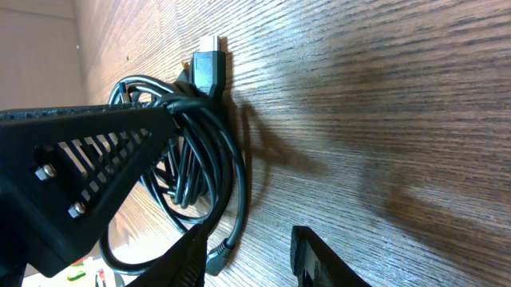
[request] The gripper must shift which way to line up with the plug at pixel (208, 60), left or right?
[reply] Easy: left.
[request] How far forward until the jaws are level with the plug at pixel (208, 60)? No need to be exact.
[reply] Approximately 9 centimeters.
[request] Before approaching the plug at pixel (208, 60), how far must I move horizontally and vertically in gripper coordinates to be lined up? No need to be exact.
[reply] Move 3 centimeters to the left and 5 centimeters up.
